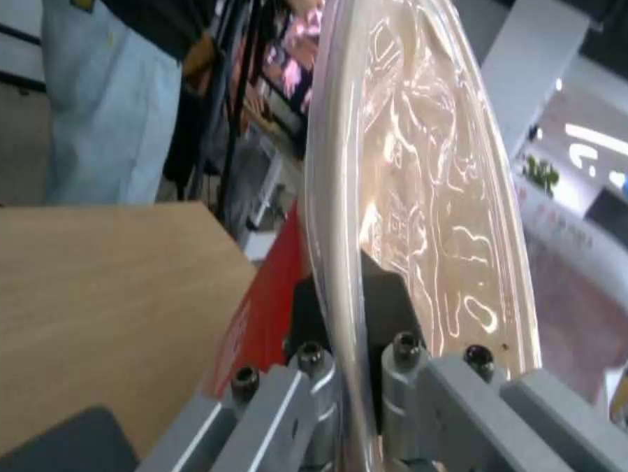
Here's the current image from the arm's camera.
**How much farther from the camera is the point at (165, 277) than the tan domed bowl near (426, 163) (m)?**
0.271 m

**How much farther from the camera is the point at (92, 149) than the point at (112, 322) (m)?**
0.330 m

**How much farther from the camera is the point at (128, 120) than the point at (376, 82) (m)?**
0.545 m

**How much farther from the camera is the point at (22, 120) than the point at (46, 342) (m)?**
1.348 m

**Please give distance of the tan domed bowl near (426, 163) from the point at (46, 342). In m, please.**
0.355 m

